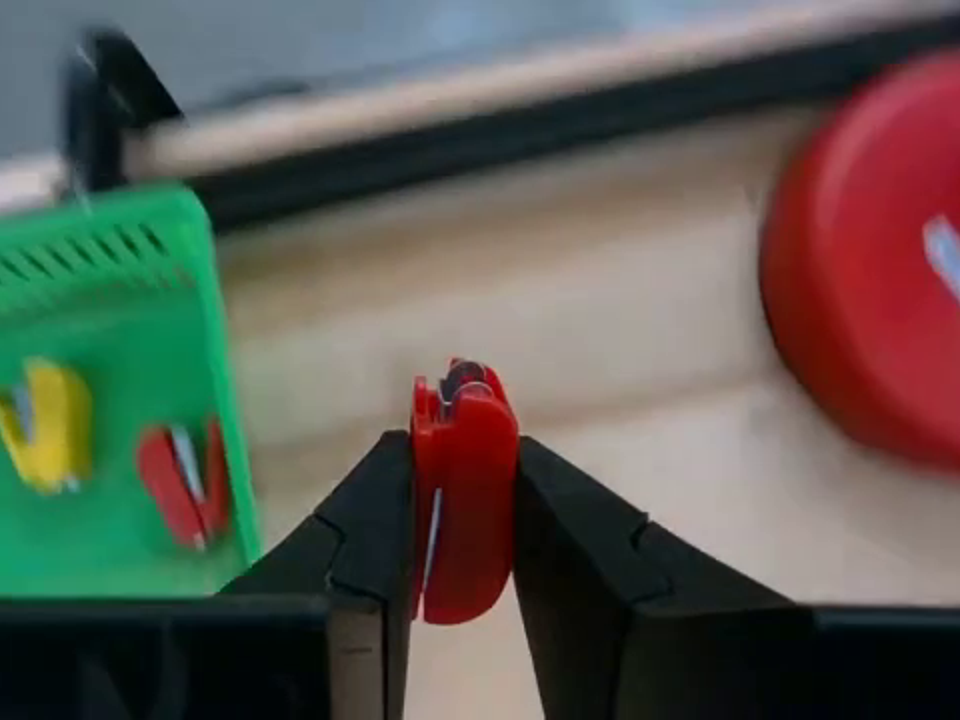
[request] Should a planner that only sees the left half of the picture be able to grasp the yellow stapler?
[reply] yes
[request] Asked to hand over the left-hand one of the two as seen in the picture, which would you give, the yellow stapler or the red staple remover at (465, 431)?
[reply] the yellow stapler
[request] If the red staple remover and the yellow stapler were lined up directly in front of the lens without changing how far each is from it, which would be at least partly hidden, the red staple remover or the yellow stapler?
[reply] the yellow stapler
